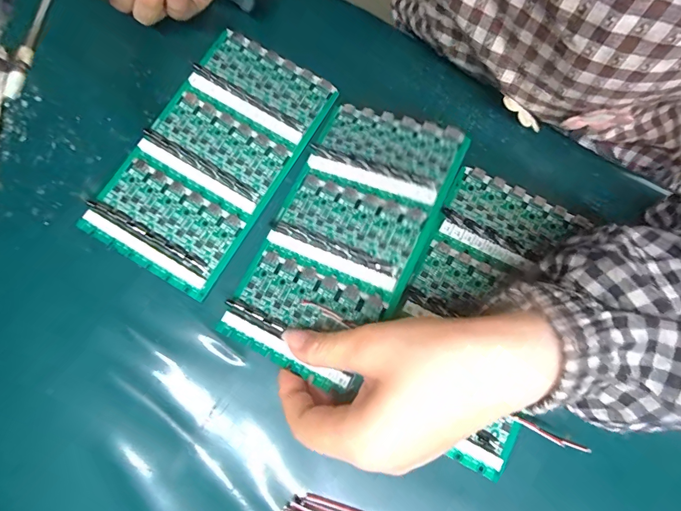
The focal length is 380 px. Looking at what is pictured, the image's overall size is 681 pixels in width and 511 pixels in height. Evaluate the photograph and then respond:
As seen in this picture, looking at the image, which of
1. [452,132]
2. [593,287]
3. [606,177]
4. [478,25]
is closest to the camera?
[593,287]

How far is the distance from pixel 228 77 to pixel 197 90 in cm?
2.5

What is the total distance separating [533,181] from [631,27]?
0.381 feet

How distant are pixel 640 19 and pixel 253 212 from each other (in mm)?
237

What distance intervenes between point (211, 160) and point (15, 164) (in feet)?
0.470

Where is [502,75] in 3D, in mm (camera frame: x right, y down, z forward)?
(106, -119, 249)

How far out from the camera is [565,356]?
6.21 inches

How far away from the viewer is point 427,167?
0.255 m

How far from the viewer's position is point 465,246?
270mm

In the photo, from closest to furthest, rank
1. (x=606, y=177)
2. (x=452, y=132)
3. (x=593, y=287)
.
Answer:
1. (x=593, y=287)
2. (x=452, y=132)
3. (x=606, y=177)

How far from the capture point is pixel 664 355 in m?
0.161

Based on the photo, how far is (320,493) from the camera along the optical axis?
9.46 inches

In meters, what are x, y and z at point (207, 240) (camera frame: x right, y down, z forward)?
(-0.095, -0.010, 0.268)

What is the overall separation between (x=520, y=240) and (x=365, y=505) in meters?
0.206

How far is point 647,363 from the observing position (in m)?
0.165

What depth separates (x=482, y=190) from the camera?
27.8 centimetres

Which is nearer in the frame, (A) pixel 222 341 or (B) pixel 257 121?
(A) pixel 222 341

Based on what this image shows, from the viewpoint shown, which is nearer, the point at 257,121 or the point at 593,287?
the point at 593,287

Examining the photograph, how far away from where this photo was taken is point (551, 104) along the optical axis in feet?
0.802

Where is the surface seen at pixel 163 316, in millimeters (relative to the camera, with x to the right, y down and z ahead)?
(-120, 41, 256)

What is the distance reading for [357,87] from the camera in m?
0.293

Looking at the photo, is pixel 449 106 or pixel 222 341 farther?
pixel 449 106

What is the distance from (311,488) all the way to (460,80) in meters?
0.313
